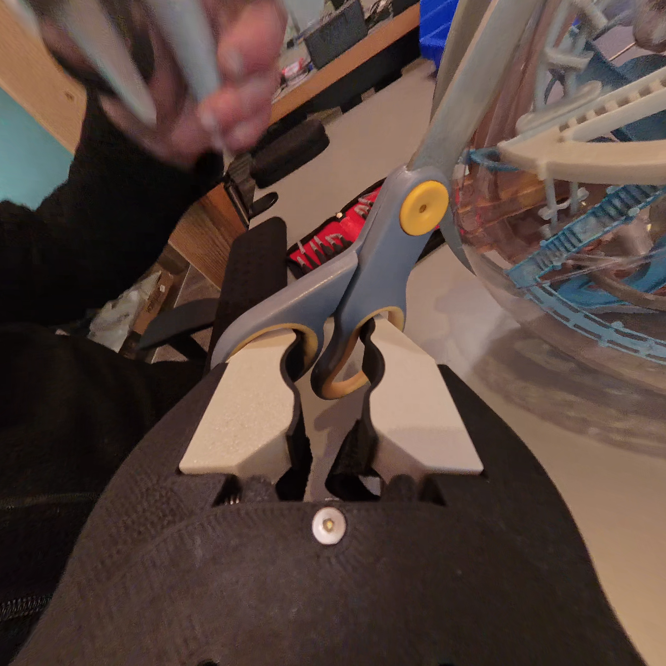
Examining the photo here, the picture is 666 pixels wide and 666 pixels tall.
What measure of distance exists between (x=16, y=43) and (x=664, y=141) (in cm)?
85.2

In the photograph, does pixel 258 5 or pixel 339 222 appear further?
pixel 339 222

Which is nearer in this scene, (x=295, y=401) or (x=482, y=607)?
(x=482, y=607)

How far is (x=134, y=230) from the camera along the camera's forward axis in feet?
0.868

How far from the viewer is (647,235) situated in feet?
0.230

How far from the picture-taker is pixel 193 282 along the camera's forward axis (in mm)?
2452

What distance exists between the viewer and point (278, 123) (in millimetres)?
689

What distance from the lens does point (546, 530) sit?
0.053 m

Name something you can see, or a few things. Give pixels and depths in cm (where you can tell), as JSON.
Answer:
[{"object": "red tool case", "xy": [331, 237], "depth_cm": 35.7}, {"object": "clear plastic maze ball", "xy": [576, 216]}]

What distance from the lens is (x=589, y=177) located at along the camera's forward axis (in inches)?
2.78

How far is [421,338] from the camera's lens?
22.3cm

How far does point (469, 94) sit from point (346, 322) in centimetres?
7.6

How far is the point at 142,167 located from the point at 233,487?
0.824 ft

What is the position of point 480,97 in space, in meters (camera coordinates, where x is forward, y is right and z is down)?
(0.073, 0.039, -0.062)

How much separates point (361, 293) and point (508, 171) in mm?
59

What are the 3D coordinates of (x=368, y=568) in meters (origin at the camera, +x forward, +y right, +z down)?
(0.045, 0.006, 0.037)

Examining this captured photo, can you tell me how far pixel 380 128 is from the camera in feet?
1.673
